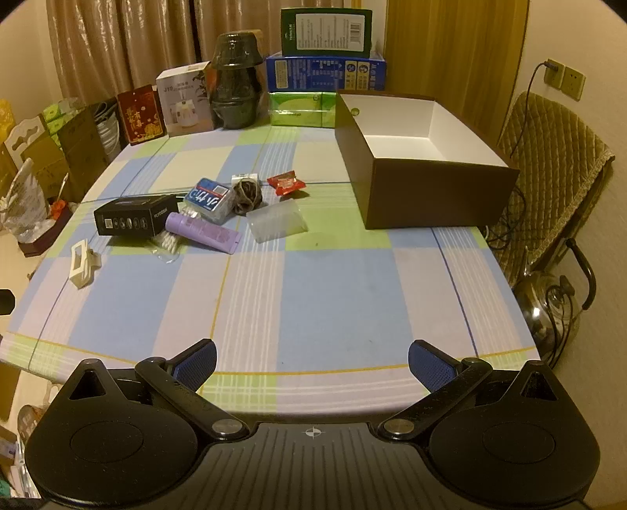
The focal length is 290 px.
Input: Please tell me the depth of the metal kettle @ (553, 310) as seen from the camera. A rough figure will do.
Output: 50 cm
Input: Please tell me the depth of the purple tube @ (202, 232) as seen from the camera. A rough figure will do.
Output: 39 cm
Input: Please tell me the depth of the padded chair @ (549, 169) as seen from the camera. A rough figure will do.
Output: 60 cm
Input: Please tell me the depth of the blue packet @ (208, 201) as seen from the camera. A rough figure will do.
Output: 43 cm
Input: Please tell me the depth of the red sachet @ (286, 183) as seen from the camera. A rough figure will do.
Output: 48 cm
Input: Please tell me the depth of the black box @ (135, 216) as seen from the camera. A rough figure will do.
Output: 37 cm
